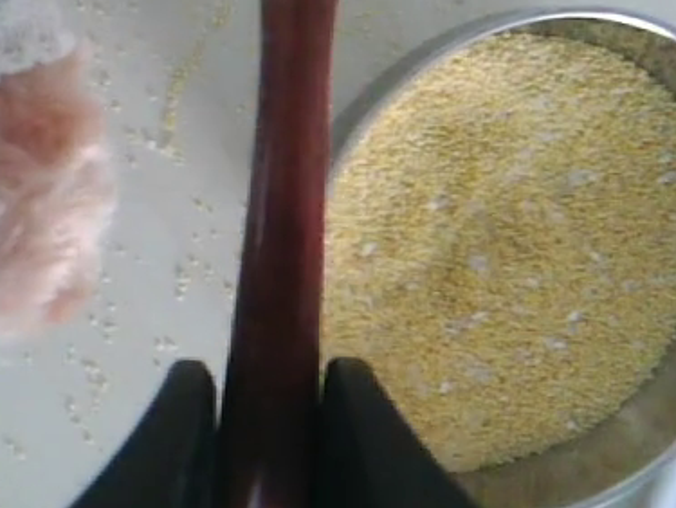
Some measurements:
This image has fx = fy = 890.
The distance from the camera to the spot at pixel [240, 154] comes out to 26.6 centimetres.
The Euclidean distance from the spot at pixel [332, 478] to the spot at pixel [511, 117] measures 16.7 centimetres.
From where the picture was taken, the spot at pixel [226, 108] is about 26.1 centimetres away.
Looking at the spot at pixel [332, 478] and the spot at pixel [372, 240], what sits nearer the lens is the spot at pixel [332, 478].
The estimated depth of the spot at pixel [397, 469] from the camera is 9.1 centimetres.
